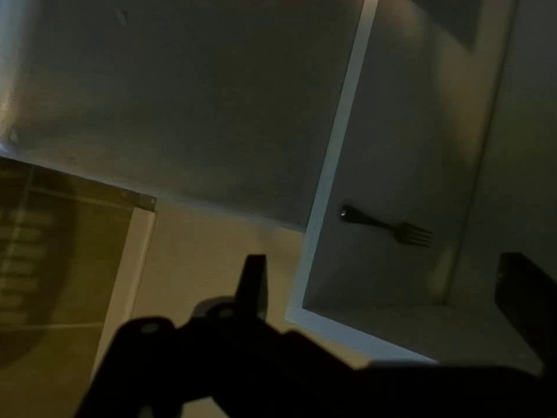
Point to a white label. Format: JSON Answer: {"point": null}
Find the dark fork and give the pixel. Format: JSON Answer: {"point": [386, 225]}
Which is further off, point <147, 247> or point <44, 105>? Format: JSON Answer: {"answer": "point <147, 247>"}
